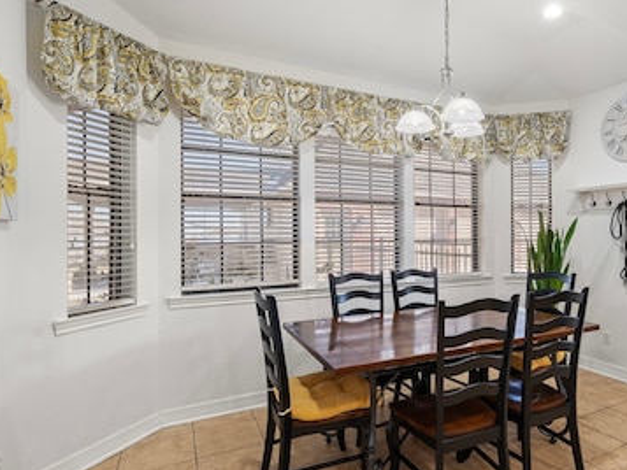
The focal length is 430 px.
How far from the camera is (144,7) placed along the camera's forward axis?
3014mm

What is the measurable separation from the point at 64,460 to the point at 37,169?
157 cm

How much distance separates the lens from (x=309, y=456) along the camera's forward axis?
8.61ft

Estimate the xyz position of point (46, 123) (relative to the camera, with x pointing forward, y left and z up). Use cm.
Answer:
(267, 134, 59)

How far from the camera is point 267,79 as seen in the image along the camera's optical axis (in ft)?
11.3

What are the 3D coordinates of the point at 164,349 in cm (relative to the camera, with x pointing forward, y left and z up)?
(330, 96, -80)

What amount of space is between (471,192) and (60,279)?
11.3 feet

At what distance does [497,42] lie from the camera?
10.5ft

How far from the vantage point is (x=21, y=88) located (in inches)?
99.4

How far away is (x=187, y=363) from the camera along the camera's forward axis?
3.36m

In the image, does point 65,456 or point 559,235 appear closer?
point 65,456

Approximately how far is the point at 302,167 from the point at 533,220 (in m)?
2.43

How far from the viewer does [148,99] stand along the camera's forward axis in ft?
10.1

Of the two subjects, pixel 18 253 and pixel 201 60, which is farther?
pixel 201 60

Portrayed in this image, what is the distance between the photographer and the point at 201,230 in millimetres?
3465

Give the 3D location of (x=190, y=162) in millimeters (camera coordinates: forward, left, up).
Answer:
(3442, 832, 535)

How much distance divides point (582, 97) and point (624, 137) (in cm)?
65

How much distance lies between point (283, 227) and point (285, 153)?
60 cm

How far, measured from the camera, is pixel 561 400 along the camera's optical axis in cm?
204

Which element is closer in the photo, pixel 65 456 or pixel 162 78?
pixel 65 456

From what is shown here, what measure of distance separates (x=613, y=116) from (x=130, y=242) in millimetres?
3998
